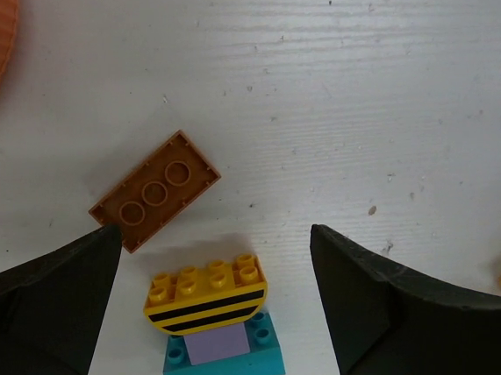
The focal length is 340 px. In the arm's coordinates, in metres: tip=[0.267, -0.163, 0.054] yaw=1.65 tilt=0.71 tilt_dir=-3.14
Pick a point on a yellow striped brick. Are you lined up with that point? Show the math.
Yellow striped brick: at (206, 295)
Spot straight below the gripper: (210, 210)
Error right in the picture: about -0.003 m
Error up in the picture: about -0.037 m
Picture right, in the arm's axes = (cos(yaw), sin(yaw)) = (cos(1.65), sin(1.65)) = (-0.079, 0.997)
Picture up, in the arm's axes = (-sin(yaw), cos(yaw)) = (-0.997, -0.079)
Move = error right * picture right + error up * picture up = -0.003 * (-0.079, 0.997) + (-0.037) * (-0.997, -0.079) = (0.037, 0.000) m
Goal = tip + move = (0.267, -0.163) + (0.037, 0.000) = (0.304, -0.163) m
Distance to move = sqrt(0.037^2 + 0.000^2) = 0.037 m
Lined up (within 0.02 m)? 0.037 >= 0.02, so no
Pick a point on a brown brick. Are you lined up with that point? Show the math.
Brown brick: at (155, 188)
Spot straight below the gripper: (210, 210)
Error right in the picture: about -0.028 m
Error up in the picture: about 0.014 m
Picture right, in the arm's axes = (cos(yaw), sin(yaw)) = (cos(1.65), sin(1.65)) = (-0.079, 0.997)
Picture up, in the arm's axes = (-sin(yaw), cos(yaw)) = (-0.997, -0.079)
Move = error right * picture right + error up * picture up = -0.028 * (-0.079, 0.997) + 0.014 * (-0.997, -0.079) = (-0.012, -0.029) m
Goal = tip + move = (0.267, -0.163) + (-0.012, -0.029) = (0.255, -0.192) m
Distance to move = sqrt((-0.012)^2 + (-0.029)^2) = 0.031 m
Lined up (within 0.02 m)? 0.031 >= 0.02, so no
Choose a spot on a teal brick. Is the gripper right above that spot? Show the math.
Teal brick: at (224, 370)
Spot straight below the gripper: (210, 210)
Error right in the picture: about 0.005 m
Error up in the picture: about -0.081 m
Picture right, in the arm's axes = (cos(yaw), sin(yaw)) = (cos(1.65), sin(1.65)) = (-0.079, 0.997)
Picture up, in the arm's axes = (-sin(yaw), cos(yaw)) = (-0.997, -0.079)
Move = error right * picture right + error up * picture up = 0.005 * (-0.079, 0.997) + (-0.081) * (-0.997, -0.079) = (0.080, 0.011) m
Goal = tip + move = (0.267, -0.163) + (0.080, 0.011) = (0.347, -0.152) m
Distance to move = sqrt(0.080^2 + 0.011^2) = 0.081 m
Lined up (within 0.02 m)? 0.081 >= 0.02, so no
